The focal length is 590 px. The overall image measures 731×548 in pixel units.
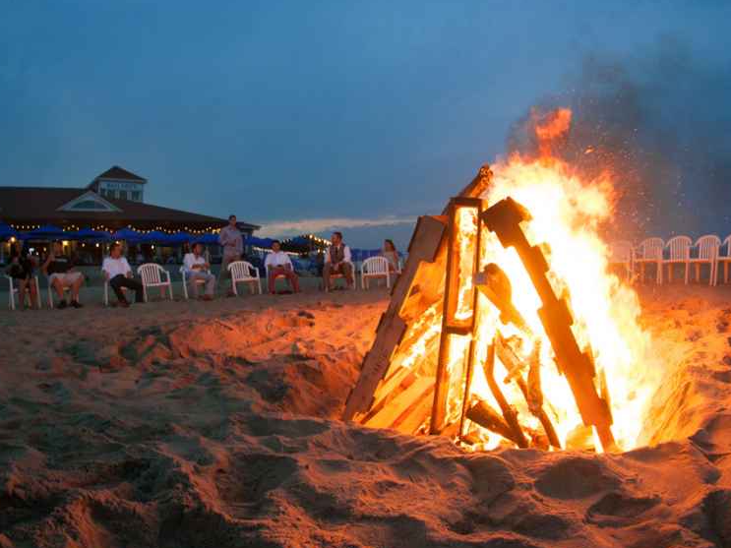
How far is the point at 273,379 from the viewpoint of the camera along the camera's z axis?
459cm

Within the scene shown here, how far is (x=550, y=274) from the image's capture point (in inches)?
145

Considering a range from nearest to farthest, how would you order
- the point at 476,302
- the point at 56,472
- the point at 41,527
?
the point at 41,527
the point at 56,472
the point at 476,302

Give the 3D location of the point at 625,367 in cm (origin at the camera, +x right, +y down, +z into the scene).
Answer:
(204, 73, 491)

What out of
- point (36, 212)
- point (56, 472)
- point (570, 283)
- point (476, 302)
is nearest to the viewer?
point (56, 472)

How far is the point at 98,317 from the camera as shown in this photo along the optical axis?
807 cm

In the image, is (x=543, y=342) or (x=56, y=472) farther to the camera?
(x=543, y=342)

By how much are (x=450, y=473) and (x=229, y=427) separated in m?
1.32

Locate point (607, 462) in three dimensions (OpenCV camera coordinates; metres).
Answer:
(1.11, 0.87, 2.88)

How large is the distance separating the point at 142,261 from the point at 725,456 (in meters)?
31.4

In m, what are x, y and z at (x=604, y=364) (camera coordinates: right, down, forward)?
(1.77, 0.67, 4.61)

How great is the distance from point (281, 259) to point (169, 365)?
744cm

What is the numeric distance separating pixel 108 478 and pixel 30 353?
3.41 m

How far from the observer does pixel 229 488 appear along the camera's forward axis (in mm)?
2639

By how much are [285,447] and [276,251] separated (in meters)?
9.37

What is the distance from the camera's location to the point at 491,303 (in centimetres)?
369

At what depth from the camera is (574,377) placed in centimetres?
353

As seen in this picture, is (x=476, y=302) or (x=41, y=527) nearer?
(x=41, y=527)

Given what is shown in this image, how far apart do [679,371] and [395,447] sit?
2.48 meters

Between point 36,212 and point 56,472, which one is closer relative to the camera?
point 56,472

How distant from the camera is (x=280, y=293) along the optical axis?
37.9 feet

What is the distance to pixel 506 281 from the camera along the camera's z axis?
3.62 metres

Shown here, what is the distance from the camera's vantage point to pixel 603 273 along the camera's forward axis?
4.92m
